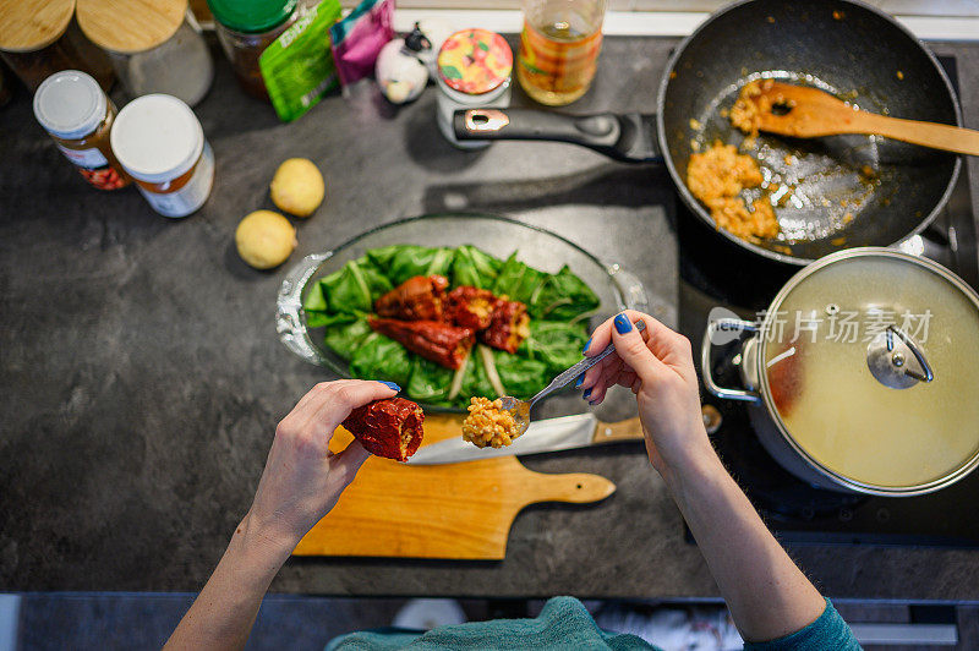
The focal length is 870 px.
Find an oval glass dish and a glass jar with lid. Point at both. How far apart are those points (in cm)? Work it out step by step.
Oval glass dish: at (448, 235), depth ≈ 85.8 cm
Glass jar with lid: at (164, 153), depth ≈ 78.1 cm
Difference across the image ≈ 25.8 cm
Depth difference = 85.8 - 78.1 = 7.7 cm
Total distance = √(difference across the image² + depth difference²) = √(25.8² + 7.7²) = 26.9 cm
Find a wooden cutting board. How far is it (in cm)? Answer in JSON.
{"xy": [439, 504], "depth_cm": 80.3}
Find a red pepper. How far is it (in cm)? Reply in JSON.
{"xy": [428, 339], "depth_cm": 78.4}
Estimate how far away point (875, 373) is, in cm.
71.8
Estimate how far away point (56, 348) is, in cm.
84.8
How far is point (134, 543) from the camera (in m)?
0.81
